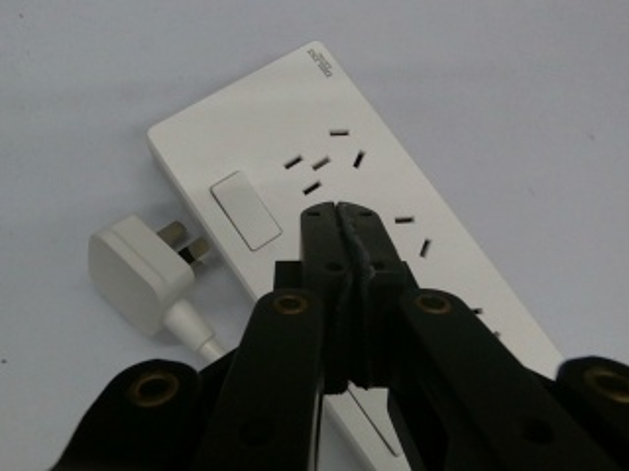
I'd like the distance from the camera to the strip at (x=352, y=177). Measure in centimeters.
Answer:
~17.1 cm
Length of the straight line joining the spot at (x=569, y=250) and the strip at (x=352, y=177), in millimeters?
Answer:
~117 mm
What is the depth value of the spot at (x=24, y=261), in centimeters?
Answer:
~16.7 cm
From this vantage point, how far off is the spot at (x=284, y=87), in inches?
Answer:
~6.9 in
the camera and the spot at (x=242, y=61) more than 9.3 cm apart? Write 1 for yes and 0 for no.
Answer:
1
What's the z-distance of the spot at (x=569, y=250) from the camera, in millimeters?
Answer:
~207 mm
